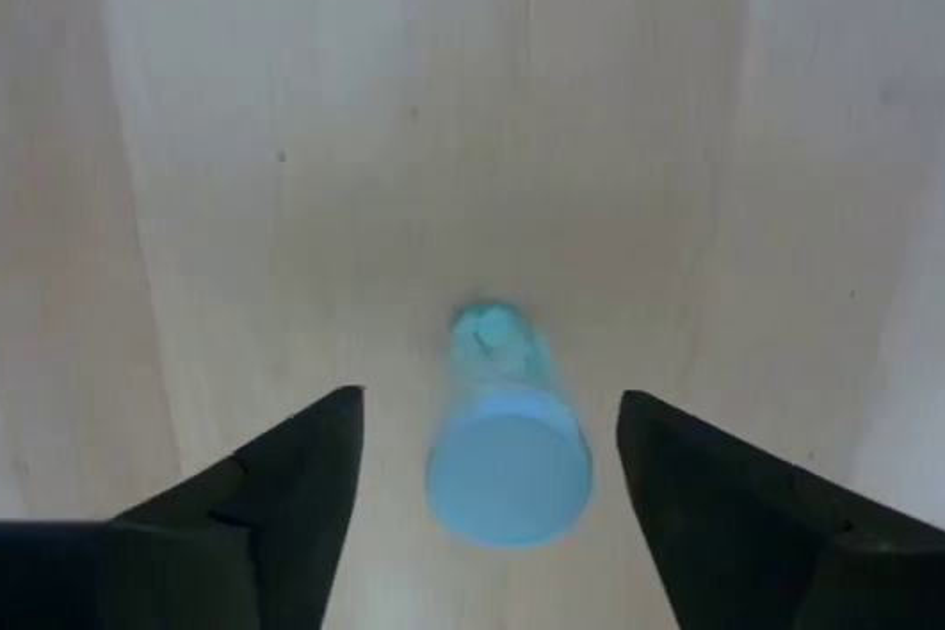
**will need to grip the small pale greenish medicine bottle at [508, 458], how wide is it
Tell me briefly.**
I'd estimate 2.1 cm.

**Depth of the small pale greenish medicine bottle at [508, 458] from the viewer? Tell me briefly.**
The small pale greenish medicine bottle at [508, 458] sits about 8.8 cm away.

